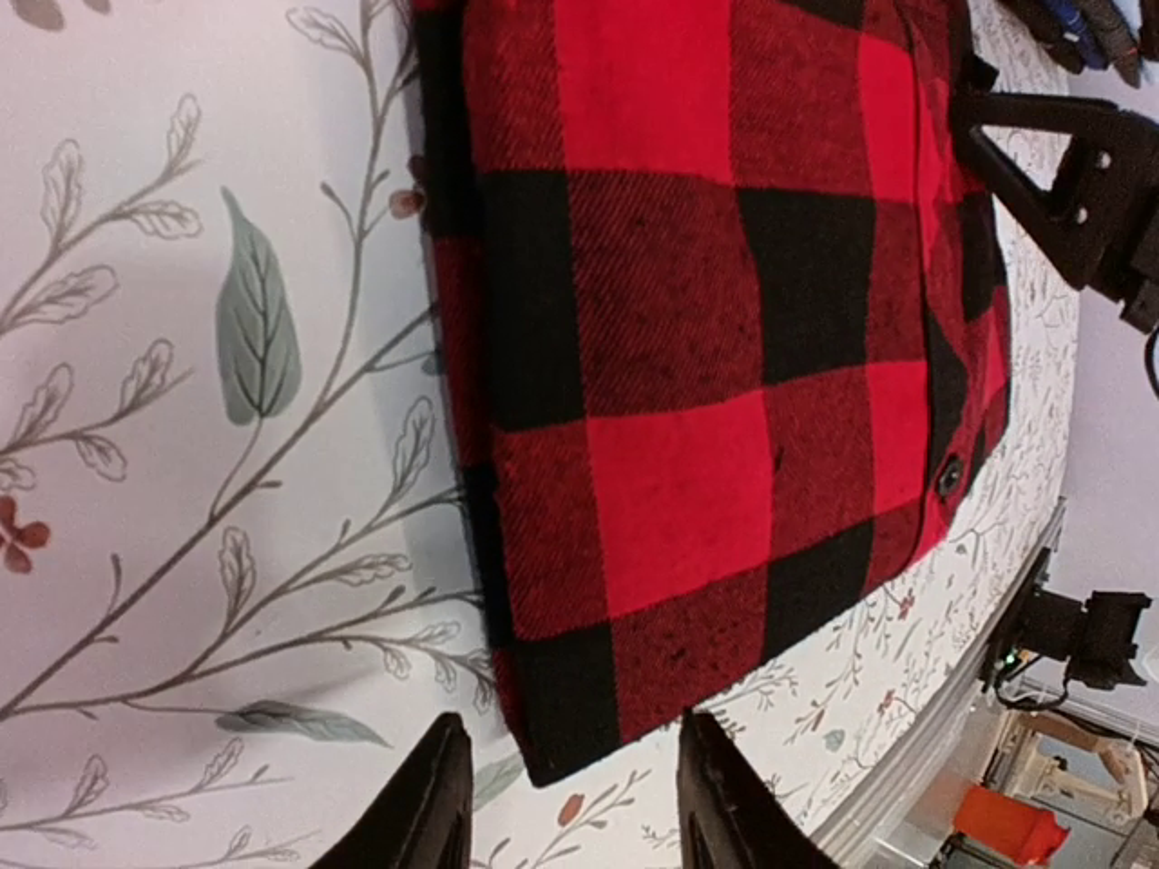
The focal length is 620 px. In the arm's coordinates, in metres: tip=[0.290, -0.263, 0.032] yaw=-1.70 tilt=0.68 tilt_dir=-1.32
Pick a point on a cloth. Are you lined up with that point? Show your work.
Cloth: at (727, 308)
Where the gripper would land if lowered straight down: (511, 683)
Offset right in the image ≈ 0.041 m
Offset up in the image ≈ 0.068 m
Image right, in the arm's axes = (cos(yaw), sin(yaw)) = (cos(-1.70), sin(-1.70)) = (-0.129, -0.992)
Image up, in the arm's axes = (-sin(yaw), cos(yaw)) = (0.992, -0.129)
Move = offset right · image right + offset up · image up = 0.041 · (-0.129, -0.992) + 0.068 · (0.992, -0.129) = (0.062, -0.049) m
Target = tip + move = (0.290, -0.263) + (0.062, -0.049) = (0.352, -0.312) m
Length of the move = √(0.062² + (-0.049)²) = 0.079 m
Lined up (within 0.02 m)? 0.079 ≥ 0.02, so no
